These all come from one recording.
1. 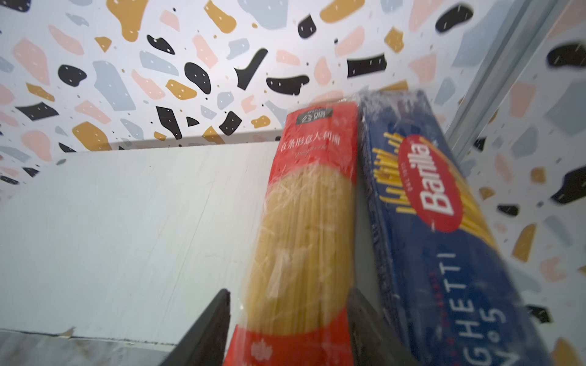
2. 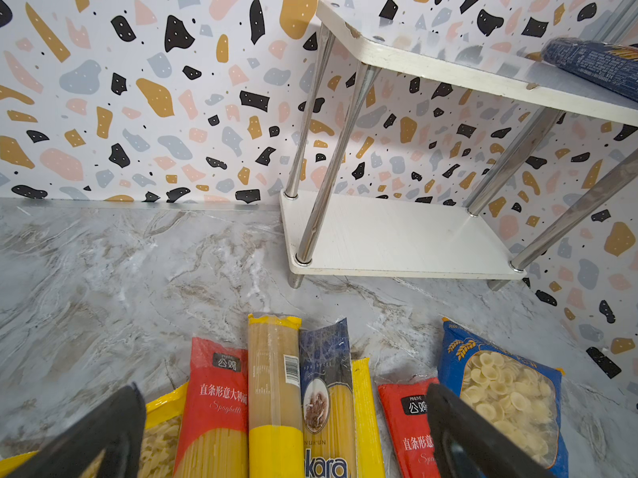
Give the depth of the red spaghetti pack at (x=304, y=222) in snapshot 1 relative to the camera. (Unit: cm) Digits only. 14.2
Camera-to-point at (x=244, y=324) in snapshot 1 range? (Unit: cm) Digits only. 11.0
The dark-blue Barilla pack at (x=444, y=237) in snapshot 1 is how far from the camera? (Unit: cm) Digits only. 11.5
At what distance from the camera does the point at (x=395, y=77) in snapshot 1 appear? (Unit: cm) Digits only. 29.1
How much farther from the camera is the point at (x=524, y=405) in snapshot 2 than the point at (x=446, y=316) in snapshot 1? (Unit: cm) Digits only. 29.5
